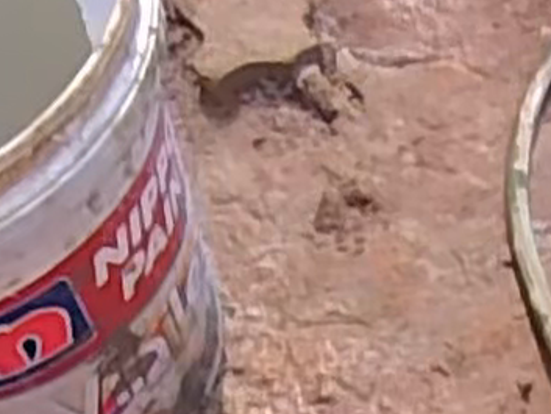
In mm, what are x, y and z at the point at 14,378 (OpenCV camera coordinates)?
(-149, 98, 658)

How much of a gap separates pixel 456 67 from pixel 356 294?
0.23 meters

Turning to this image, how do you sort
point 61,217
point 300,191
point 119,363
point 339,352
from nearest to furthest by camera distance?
1. point 61,217
2. point 119,363
3. point 339,352
4. point 300,191

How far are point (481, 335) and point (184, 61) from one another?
0.38 m

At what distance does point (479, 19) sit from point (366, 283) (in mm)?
294

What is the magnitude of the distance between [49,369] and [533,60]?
1.703 ft

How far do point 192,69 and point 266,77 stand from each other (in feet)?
0.26

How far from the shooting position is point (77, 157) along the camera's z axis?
1.835ft

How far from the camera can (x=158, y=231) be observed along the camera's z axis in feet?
2.24

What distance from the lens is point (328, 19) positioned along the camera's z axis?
102.2 centimetres

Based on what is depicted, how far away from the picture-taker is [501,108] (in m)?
0.94

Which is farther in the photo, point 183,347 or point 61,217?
point 183,347

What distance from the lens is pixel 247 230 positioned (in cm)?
92.9

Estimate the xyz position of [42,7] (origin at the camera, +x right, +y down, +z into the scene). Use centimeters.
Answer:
(-14.2, -12.2, 69.4)

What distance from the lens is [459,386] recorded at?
0.81m

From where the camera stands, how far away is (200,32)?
1.01 metres

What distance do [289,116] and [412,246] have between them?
0.16m

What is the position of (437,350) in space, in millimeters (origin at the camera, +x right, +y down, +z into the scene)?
(116, 102, 828)

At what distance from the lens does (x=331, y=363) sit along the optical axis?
0.84 m

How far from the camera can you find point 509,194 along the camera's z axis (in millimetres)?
867

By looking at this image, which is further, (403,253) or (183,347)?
(403,253)

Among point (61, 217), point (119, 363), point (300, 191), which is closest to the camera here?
point (61, 217)

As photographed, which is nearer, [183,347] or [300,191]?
[183,347]
